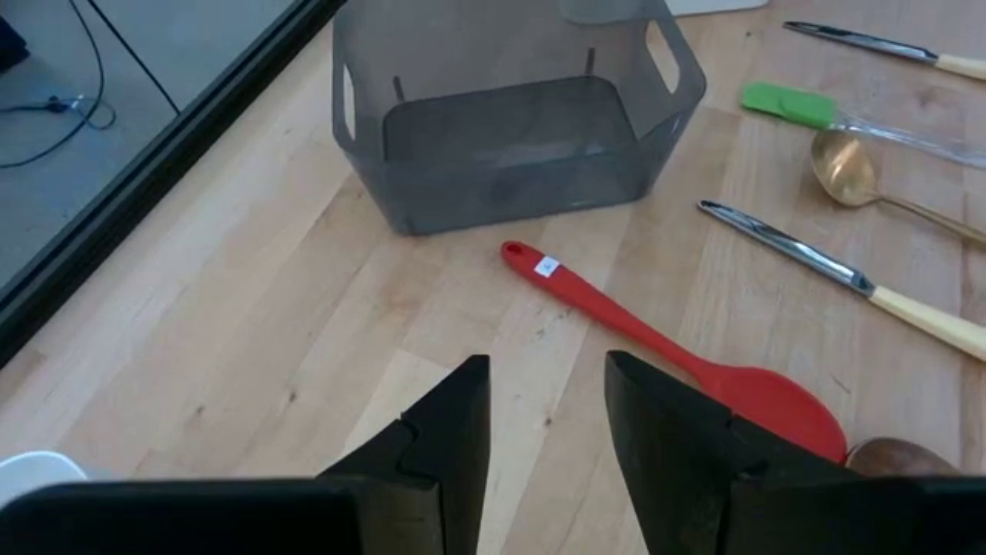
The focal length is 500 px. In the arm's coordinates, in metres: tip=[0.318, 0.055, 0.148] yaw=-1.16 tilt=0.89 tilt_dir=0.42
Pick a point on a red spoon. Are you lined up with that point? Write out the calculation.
Red spoon: at (663, 339)
Where the gripper would land if it went straight down: (523, 487)
Error right in the picture ~ 0.075 m
Error up in the picture ~ 0.069 m
Picture right, in the arm's axes = (cos(yaw), sin(yaw)) = (cos(-1.16), sin(-1.16)) = (0.399, -0.917)
Picture up, in the arm's axes = (-sin(yaw), cos(yaw)) = (0.917, 0.399)
Move = error right * picture right + error up * picture up = 0.075 * (0.399, -0.917) + 0.069 * (0.917, 0.399) = (0.093, -0.041) m
Target = tip + move = (0.318, 0.055) + (0.093, -0.041) = (0.411, 0.014) m
Distance to move = sqrt(0.093**2 + (-0.041)**2) = 0.102 m
Lined up (within 0.02 m)? 0.102 >= 0.02, so no
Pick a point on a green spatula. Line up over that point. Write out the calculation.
Green spatula: at (789, 105)
Where the gripper would land if it went straight down: (523, 487)
Error right in the picture ~ 0.194 m
Error up in the picture ~ 0.247 m
Picture right, in the arm's axes = (cos(yaw), sin(yaw)) = (cos(-1.16), sin(-1.16)) = (0.399, -0.917)
Picture up, in the arm's axes = (-sin(yaw), cos(yaw)) = (0.917, 0.399)
Move = error right * picture right + error up * picture up = 0.194 * (0.399, -0.917) + 0.247 * (0.917, 0.399) = (0.304, -0.079) m
Target = tip + move = (0.318, 0.055) + (0.304, -0.079) = (0.622, -0.024) m
Distance to move = sqrt(0.304**2 + (-0.079)**2) = 0.314 m
Lined up before moving (within 0.02 m)? 0.314 >= 0.02, so no
